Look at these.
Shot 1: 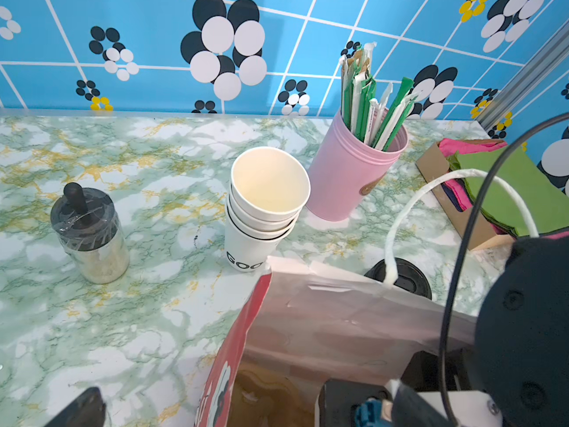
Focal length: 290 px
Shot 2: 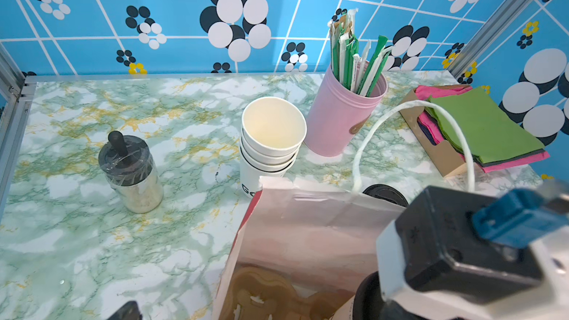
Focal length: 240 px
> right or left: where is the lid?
Left.
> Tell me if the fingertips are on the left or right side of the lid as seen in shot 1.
Right.
